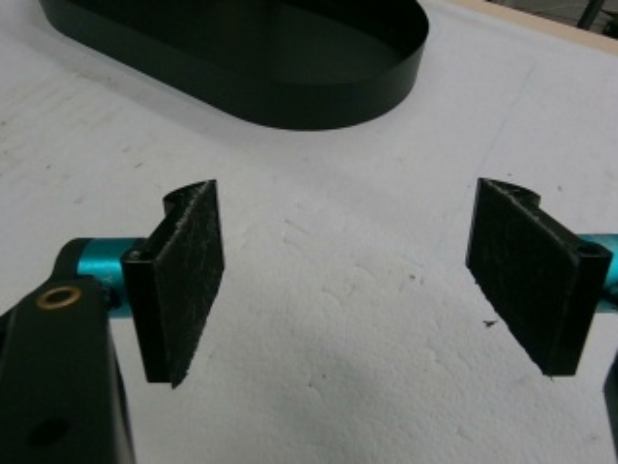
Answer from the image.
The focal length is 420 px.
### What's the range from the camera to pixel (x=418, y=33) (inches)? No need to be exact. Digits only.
11

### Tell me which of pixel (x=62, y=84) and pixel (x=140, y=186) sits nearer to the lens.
pixel (x=140, y=186)

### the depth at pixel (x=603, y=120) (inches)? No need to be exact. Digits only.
10

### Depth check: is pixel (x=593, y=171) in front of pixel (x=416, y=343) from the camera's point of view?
nope

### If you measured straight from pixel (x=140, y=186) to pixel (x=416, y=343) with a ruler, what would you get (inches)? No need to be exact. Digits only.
6

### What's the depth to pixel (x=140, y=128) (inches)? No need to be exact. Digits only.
9

